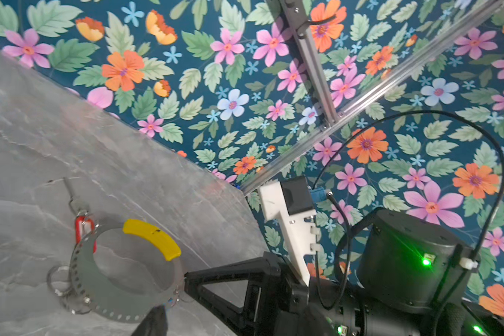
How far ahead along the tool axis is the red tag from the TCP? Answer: About 192 mm.
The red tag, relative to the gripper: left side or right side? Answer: Left.
